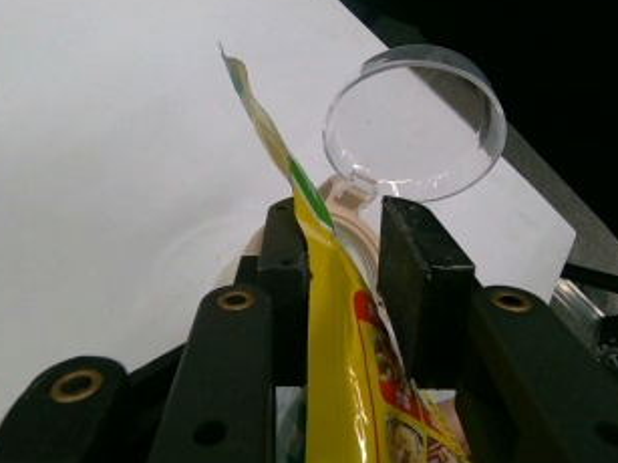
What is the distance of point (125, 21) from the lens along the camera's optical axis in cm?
32.6

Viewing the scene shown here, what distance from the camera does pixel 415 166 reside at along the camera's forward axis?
0.715 feet

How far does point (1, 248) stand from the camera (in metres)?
0.244

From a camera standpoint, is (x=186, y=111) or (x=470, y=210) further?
(x=470, y=210)

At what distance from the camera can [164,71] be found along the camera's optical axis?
1.067ft

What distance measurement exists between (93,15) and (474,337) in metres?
0.355

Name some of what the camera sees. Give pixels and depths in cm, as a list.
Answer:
- open-lidded jar [359,222]: 23.5 cm

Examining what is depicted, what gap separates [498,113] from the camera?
0.178m

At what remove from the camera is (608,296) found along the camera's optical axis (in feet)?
4.623

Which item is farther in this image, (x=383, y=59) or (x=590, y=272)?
(x=590, y=272)

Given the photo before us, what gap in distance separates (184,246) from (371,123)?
0.497 feet

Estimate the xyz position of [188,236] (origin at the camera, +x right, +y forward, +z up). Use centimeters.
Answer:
(-8.1, 29.1, -0.3)

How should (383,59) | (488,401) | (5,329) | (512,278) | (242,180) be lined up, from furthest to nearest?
(512,278) → (242,180) → (5,329) → (383,59) → (488,401)

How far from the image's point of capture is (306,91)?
0.374 meters

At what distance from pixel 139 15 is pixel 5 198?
0.176m

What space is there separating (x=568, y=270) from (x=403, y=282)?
149.4 cm

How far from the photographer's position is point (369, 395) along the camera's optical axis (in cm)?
7.8

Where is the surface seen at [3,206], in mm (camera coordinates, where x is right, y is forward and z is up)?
(-181, 251, 15)
